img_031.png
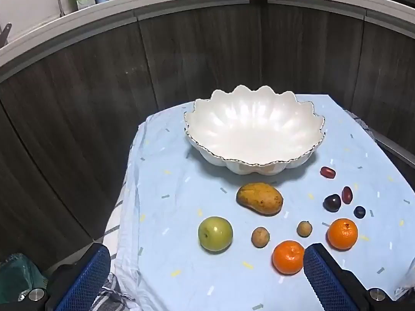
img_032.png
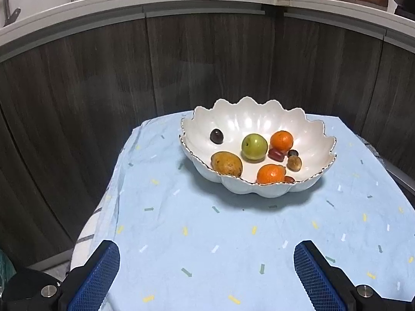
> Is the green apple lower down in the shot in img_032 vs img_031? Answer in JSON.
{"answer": "no"}
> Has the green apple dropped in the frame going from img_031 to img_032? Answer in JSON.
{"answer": "no"}
